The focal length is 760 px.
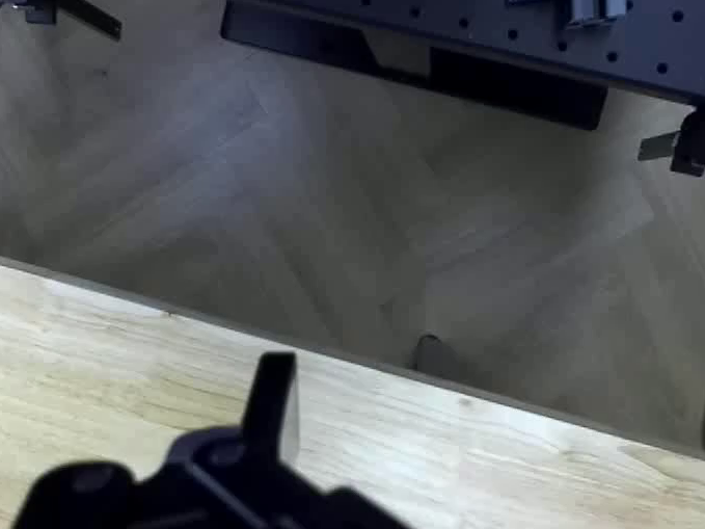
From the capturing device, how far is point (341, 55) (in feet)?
3.95

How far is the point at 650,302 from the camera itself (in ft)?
4.03

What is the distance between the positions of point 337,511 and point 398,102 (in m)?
1.19

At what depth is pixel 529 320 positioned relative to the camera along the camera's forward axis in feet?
4.10

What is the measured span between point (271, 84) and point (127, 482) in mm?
1206

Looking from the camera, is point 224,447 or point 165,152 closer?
point 224,447

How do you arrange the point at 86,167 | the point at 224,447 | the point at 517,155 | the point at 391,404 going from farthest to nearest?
the point at 86,167 > the point at 517,155 > the point at 391,404 > the point at 224,447

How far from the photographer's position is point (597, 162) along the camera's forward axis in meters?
1.22

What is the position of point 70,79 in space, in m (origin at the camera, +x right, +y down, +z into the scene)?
(-0.474, -0.310, 1.301)

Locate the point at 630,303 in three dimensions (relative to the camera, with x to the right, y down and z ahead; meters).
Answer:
(0.453, 0.065, 1.232)

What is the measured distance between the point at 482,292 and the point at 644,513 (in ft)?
2.33

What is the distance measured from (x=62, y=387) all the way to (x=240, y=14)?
79.6cm

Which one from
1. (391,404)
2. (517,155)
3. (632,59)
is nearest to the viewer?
(632,59)

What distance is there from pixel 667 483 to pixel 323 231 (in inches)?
31.66

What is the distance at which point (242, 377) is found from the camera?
577mm

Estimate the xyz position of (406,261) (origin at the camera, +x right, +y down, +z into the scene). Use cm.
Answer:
(9.0, -0.5, 126.4)

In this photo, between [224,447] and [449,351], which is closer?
[224,447]

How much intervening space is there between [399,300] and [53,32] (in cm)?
73.2

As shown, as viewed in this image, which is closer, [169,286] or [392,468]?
[392,468]

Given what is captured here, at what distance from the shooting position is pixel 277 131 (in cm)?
127.1

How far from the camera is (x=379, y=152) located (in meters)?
1.26

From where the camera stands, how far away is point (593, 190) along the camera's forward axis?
48.16 inches

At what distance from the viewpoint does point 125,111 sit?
129.7 centimetres
